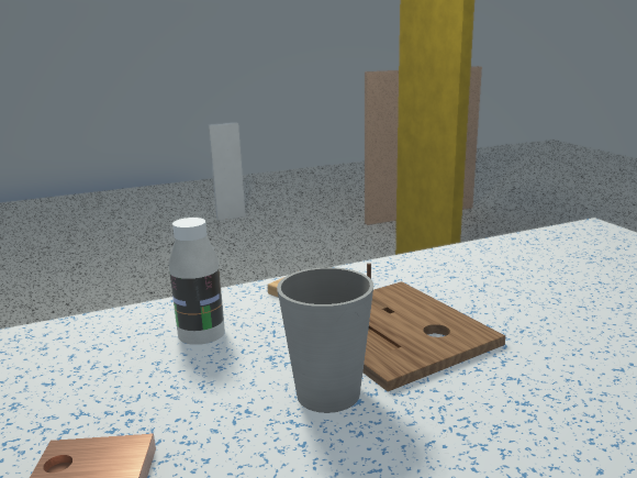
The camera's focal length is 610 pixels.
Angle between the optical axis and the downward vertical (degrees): 71°
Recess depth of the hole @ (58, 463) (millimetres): 7 millimetres
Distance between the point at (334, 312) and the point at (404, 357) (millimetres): 128 millimetres
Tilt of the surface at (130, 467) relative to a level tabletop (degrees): 0°
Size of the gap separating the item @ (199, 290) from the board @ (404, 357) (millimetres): 73 millimetres
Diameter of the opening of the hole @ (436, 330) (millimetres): 26 millimetres
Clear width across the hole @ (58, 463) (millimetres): 18 millimetres
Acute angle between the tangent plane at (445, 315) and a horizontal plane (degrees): 0°
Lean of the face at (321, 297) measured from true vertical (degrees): 7°
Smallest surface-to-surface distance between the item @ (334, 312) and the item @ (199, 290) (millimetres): 112 millimetres
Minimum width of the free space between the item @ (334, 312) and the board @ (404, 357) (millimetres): 15 millimetres
